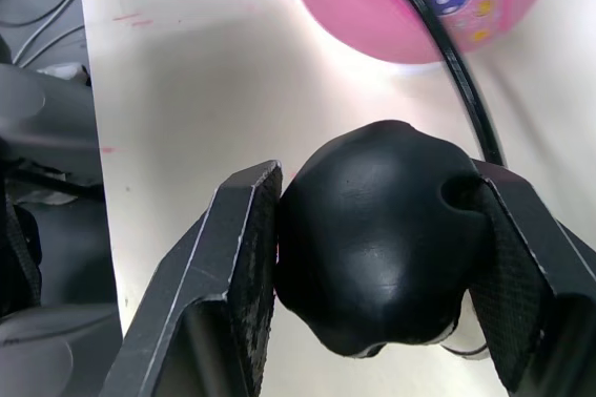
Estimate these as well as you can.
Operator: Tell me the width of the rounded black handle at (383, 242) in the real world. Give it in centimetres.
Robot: 4.1 centimeters
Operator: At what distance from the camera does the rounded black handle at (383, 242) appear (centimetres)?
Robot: 7.2 centimeters
